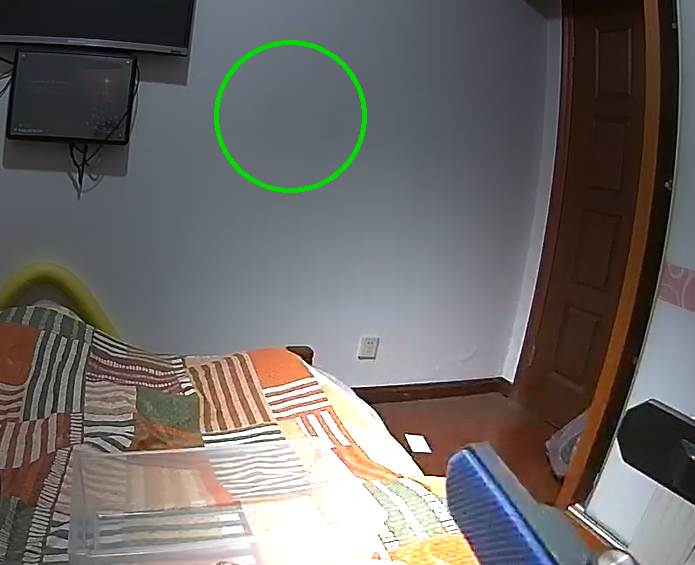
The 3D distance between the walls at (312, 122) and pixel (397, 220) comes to 0.53 meters.
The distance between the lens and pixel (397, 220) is 2.16 meters.
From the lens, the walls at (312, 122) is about 1.89 meters away.
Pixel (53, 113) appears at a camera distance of 1.40 meters.
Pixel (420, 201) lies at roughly 2.20 meters from the camera.
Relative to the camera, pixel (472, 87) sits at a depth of 2.20 meters.
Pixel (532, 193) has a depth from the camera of 2.50 meters.
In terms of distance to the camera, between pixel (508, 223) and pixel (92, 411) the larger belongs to pixel (508, 223).
